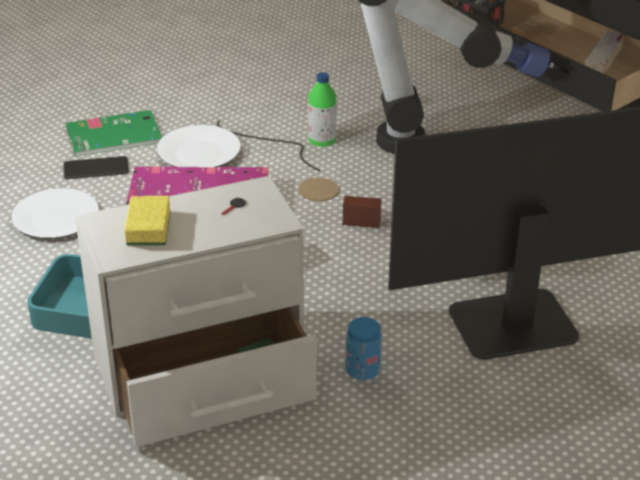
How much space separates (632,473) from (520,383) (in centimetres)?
27.2

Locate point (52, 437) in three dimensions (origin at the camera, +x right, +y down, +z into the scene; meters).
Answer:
(-0.465, 0.343, 2.104)

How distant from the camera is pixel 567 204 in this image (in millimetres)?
2208

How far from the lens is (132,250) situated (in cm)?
201.0

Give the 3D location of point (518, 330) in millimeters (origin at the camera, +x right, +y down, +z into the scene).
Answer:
(381, 174, 2326)

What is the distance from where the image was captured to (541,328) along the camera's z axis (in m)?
2.333

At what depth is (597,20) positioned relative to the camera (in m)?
2.962

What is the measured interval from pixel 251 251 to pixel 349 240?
572 millimetres

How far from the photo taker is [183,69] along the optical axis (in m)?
3.190

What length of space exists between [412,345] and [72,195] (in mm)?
870

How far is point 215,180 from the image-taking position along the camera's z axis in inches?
104.76

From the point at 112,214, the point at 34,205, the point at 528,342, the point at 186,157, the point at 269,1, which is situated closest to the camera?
the point at 112,214

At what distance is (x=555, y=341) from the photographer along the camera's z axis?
230.3 cm

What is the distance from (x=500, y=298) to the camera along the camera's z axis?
2407 millimetres

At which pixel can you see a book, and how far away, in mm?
(113, 132), 2905 mm

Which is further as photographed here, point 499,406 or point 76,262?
point 76,262

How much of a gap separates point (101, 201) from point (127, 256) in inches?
28.44
